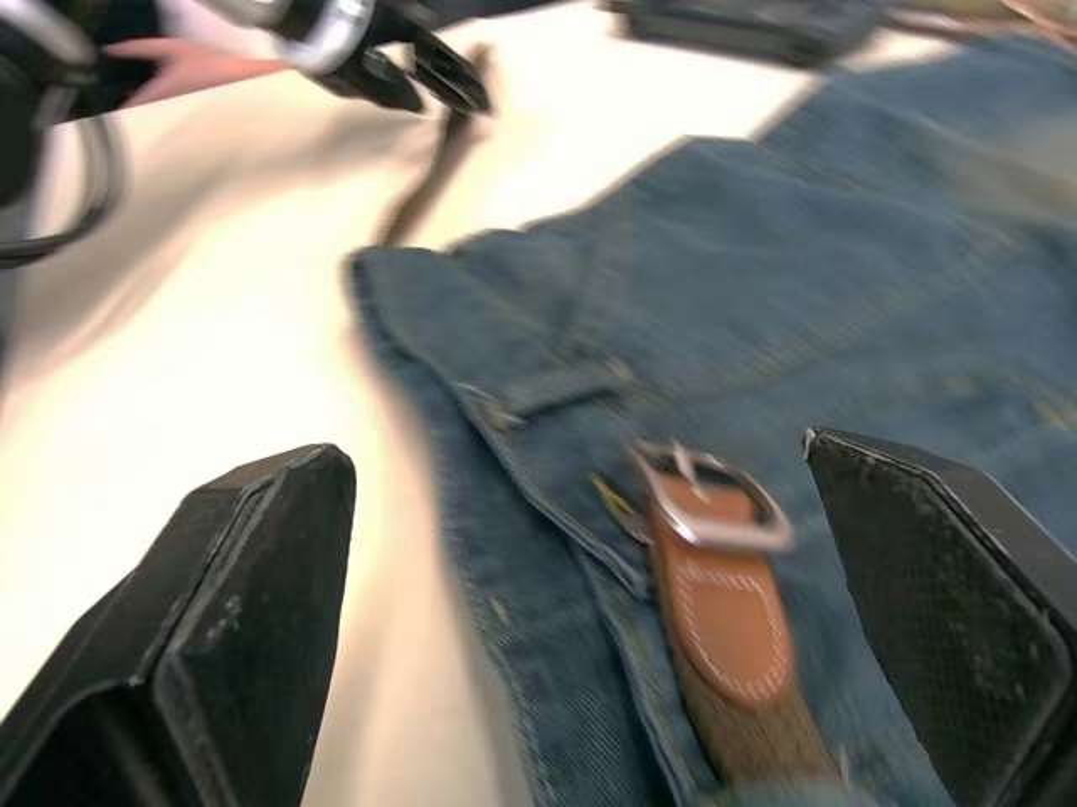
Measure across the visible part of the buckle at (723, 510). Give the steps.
True size ~ 4.2 cm
Edges: (636, 466), (793, 545)
Size in the image = sqrt((793 - 636)**2 + (545 - 466)**2) = 176 px
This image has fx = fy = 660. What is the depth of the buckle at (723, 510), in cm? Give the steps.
Distance from the camera = focal length * true size / size in the image = 660 * 4.2 / 176 = 15.8 cm
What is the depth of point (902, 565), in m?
0.08
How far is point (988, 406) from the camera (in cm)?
21.1
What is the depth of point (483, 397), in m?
0.21
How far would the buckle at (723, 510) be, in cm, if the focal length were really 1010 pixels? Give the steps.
Distance from the camera = focal length * true size / size in the image = 1010 * 4.2 / 176 = 24.1 cm
